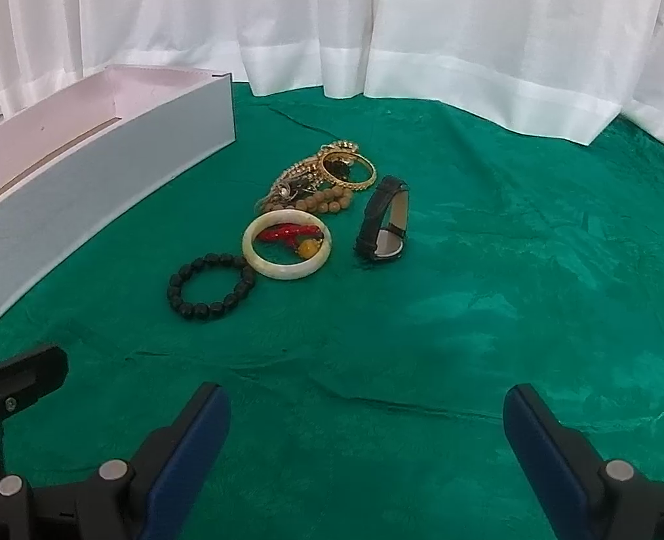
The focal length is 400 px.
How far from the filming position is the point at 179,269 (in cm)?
33.6

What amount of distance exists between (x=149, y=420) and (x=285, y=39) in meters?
0.624

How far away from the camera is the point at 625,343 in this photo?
0.274m

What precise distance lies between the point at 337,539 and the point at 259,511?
0.153 feet

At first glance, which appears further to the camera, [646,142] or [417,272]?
[646,142]

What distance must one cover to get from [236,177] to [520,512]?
43.1 cm

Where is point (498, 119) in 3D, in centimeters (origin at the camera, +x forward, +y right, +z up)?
(58.9, 26.8, 24.8)

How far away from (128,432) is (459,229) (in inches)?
13.24

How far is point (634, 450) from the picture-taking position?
20.7 cm

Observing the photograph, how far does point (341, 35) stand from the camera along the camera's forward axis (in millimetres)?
579

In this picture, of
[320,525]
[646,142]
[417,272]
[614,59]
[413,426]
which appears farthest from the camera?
[646,142]

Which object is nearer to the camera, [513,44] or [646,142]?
[513,44]

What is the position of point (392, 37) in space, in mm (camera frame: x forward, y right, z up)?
(573, 91, 377)

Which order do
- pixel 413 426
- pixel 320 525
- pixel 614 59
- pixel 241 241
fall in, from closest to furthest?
1. pixel 320 525
2. pixel 413 426
3. pixel 241 241
4. pixel 614 59

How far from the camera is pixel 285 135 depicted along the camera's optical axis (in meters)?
0.540

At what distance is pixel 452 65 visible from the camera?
0.592m

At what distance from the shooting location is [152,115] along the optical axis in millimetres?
388

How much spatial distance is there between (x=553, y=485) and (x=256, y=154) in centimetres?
49.6

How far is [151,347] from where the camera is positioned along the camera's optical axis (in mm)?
280

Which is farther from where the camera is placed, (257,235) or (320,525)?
(257,235)

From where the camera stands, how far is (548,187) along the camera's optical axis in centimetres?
44.5

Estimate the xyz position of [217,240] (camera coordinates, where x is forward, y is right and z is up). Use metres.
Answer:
(0.373, -0.109, 0.028)

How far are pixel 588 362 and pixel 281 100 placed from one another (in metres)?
0.591
